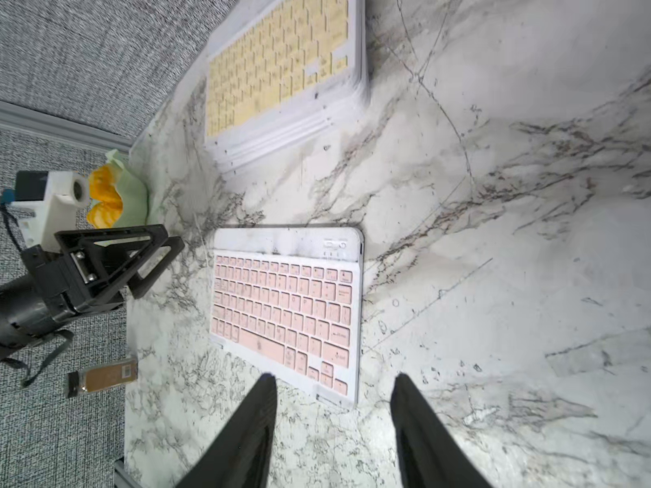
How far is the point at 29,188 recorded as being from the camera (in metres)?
0.267

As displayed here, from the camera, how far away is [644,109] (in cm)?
13.0

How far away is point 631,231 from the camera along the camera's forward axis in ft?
0.431

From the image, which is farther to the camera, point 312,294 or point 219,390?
point 219,390

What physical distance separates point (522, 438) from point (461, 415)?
0.034m

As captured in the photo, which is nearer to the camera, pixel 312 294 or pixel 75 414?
pixel 312 294

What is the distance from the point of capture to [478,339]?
17.6 cm

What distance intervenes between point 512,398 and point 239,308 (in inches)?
11.87

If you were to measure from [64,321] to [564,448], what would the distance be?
37.3 centimetres

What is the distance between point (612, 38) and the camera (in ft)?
0.455

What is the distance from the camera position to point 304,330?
0.929ft

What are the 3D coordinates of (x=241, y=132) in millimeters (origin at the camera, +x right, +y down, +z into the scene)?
(-96, -120, 315)

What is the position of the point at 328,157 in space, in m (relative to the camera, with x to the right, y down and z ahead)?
(0.003, -0.082, 0.273)

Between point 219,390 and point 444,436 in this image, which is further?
point 219,390

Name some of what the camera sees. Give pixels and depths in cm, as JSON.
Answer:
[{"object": "brown bottle", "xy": [102, 376], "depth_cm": 55.7}]

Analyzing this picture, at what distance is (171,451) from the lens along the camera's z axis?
473 mm

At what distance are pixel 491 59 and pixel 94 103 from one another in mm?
832

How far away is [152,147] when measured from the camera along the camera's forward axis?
62.3 cm
